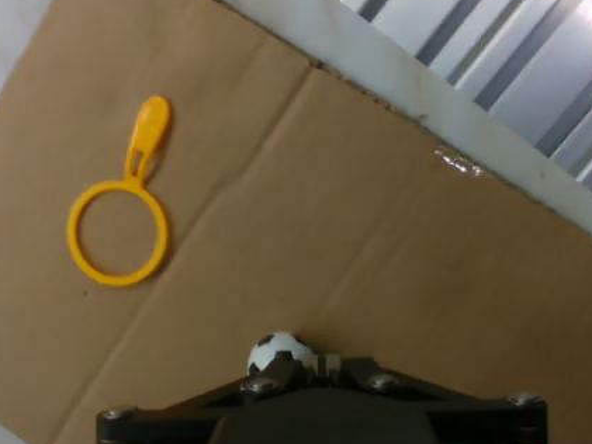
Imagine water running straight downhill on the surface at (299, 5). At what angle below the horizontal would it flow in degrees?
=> 0 deg
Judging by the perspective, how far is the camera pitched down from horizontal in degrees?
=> 76 deg
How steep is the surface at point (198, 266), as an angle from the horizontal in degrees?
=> 0 deg
